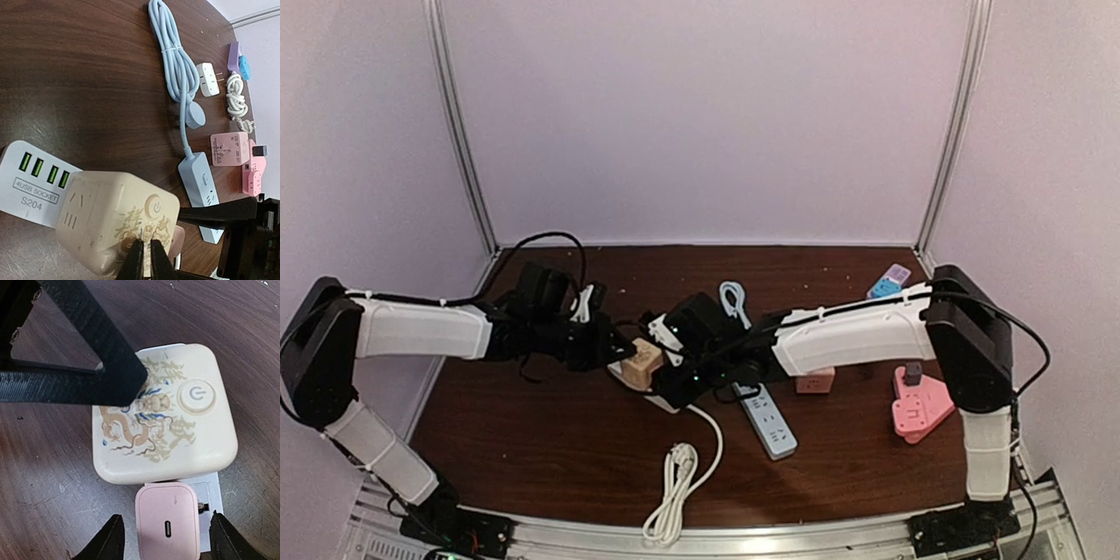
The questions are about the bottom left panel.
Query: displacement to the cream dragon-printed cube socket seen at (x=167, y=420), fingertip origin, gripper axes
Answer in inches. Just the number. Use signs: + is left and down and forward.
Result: [0.0, -2.3, 0.1]
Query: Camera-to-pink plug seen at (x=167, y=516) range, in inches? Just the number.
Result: 3.2
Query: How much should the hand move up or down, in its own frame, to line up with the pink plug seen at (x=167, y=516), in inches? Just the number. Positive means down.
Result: -0.6
